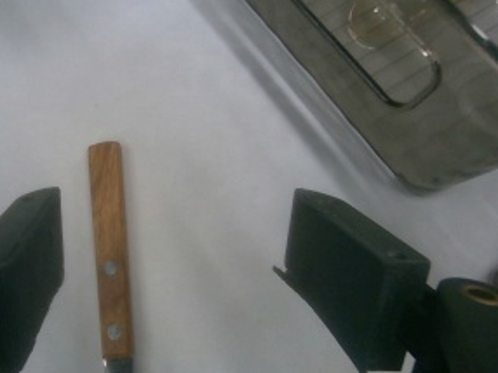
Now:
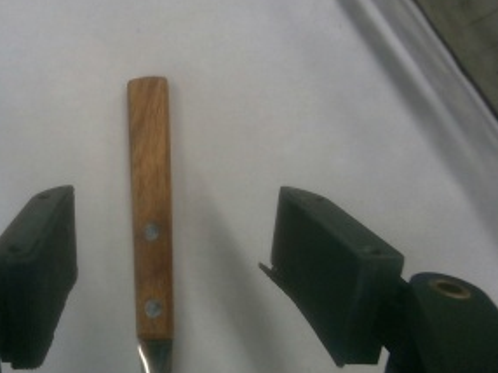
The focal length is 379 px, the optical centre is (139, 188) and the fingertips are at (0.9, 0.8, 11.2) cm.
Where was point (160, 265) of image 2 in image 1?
[119, 294]
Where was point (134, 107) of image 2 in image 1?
[94, 166]
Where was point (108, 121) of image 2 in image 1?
[74, 179]
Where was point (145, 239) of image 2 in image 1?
[106, 274]
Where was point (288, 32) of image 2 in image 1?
[215, 100]
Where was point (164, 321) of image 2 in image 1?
[124, 342]
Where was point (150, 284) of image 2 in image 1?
[111, 312]
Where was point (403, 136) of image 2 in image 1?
[311, 175]
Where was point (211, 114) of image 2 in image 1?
[157, 168]
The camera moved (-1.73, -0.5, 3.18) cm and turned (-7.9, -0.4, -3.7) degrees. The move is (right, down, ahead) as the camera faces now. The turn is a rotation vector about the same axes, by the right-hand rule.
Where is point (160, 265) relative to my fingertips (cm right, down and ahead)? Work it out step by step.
Match in image 1: (119, 294)
Lens distortion: small
Without the rotation = (119, 294) rotated by (7.9, 0.4, 3.7) degrees = (117, 238)
Parallax in x = 117 - 160 = -43 px
Pixels from centre = 117 - 139 = -22 px
Depth = (focal length * move right - pixels from centre * move ahead) / parallax = (379 * (-1.73) - (-22) * 3.18) / (-43) = (-655.67 - (-69.96)) / (-43) = -585.71 / (-43) = 13.6 cm
Right of the camera = (x - centre x) * depth / focal length = (160 - 139) * 13.6 / 379 = 0.8 cm
Down from the camera = (y - centre y) * depth / focal length = (265 - 188) * 13.6 / 379 = 2.8 cm
Offset = (right, down, depth) - fingertips = (0.8, 2.8, 13.6) - (0.9, 0.8, 11.2) = (-0.1, 2.0, 2.4) cm
Between the fingers? no
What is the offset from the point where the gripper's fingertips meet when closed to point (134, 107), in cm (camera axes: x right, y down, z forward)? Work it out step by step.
Match in image 1: (94, 166)
Lens distortion: small
Without the rotation = (94, 166) rotated by (7.9, 0.4, 3.7) degrees = (99, 110)
Parallax in x = 99 - 134 = -35 px
Pixels from centre = 99 - 139 = -40 px
Depth = (focal length * move right - pixels from centre * move ahead) / parallax = (379 * (-1.73) - (-40) * 3.18) / (-35) = (-655.67 - (-127.2)) / (-35) = -528.47 / (-35) = 15.1 cm
Right of the camera = (x - centre x) * depth / focal length = (134 - 139) * 15.1 / 379 = -0.2 cm
Down from the camera = (y - centre y) * depth / focal length = (107 - 188) * 15.1 / 379 = -3.2 cm
Offset = (right, down, depth) - fingertips = (-0.2, -3.2, 15.1) - (0.9, 0.8, 11.2) = (-1.1, -4.0, 3.9) cm
Between the fingers? no
